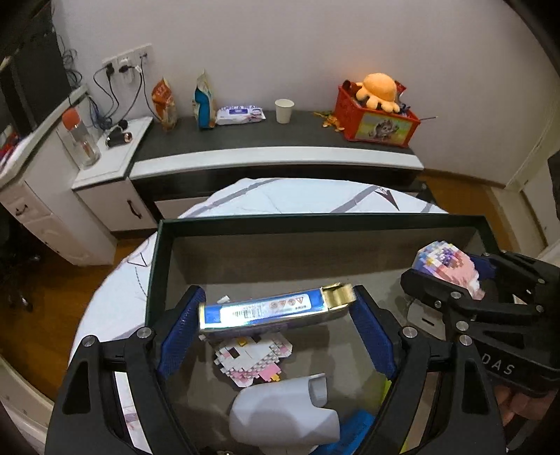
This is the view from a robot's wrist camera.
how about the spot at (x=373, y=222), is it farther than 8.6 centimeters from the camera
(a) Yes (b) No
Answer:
a
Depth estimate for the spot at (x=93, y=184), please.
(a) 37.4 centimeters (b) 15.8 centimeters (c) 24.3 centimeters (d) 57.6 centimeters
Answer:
d
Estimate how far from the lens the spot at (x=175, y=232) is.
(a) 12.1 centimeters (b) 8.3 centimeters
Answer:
a
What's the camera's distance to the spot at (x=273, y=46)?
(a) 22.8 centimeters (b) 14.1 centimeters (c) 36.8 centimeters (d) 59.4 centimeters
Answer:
d
